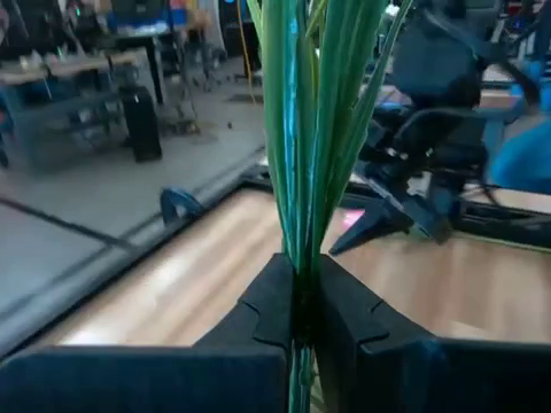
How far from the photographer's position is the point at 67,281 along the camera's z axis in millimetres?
1930

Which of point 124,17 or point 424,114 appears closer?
point 424,114

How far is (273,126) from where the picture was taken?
95mm

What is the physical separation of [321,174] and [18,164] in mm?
4280

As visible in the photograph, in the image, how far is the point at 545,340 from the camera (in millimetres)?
393

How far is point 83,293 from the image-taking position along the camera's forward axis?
47.2 cm

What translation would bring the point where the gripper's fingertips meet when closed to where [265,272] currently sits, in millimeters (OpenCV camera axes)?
(-10, -4, -19)

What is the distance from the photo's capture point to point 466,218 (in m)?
0.58

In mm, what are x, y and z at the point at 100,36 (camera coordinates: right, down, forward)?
(-1791, -1743, 3748)

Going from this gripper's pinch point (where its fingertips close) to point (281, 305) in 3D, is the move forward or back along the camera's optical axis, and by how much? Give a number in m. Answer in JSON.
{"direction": "back", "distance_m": 0.037}

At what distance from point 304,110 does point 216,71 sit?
5.77 metres

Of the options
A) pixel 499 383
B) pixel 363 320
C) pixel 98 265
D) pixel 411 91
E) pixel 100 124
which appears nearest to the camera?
pixel 499 383

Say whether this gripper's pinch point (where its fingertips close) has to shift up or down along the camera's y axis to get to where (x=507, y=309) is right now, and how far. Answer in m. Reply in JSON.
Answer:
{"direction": "down", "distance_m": 0.099}

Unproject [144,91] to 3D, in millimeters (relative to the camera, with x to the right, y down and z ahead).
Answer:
(-1149, -1007, 3221)

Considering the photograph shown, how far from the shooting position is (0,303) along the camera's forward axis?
1.81 m

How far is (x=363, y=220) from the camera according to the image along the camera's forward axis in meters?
0.36

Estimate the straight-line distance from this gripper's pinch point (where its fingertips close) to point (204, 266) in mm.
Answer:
440

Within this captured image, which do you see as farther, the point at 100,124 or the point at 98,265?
the point at 100,124

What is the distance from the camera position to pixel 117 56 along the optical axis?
361.4cm

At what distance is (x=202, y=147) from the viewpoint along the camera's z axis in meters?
3.64

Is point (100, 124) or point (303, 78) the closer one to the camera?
point (303, 78)

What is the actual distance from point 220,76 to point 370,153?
5.57m

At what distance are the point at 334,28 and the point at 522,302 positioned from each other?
18.78 inches

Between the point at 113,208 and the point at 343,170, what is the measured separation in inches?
110.59

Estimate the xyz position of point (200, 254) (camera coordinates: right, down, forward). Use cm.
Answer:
(-11.3, 7.2, 55.7)

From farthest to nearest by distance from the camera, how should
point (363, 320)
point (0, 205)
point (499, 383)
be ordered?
point (0, 205), point (363, 320), point (499, 383)

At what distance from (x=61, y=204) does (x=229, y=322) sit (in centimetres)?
310.1
